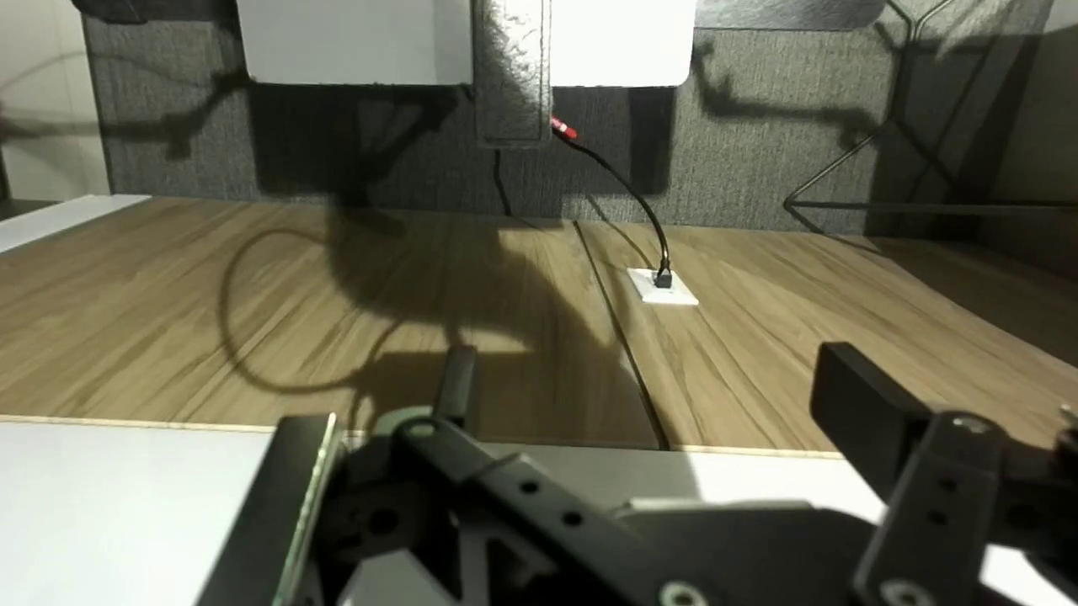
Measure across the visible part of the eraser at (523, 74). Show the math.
Actual size ~ 4.7 cm
Endpoints: (476, 74), (549, 74)
Size in the image = 549 - 476 = 73 px
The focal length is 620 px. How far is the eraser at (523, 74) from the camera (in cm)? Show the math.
Depth = focal length * actual size / size in the image = 620 * 4.7 / 73 = 39.9 cm
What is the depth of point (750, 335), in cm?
83.4
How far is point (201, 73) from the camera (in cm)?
120.7
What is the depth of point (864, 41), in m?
1.258
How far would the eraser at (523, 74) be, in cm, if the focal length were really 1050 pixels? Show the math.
Depth = focal length * actual size / size in the image = 1050 * 4.7 / 73 = 67.6 cm
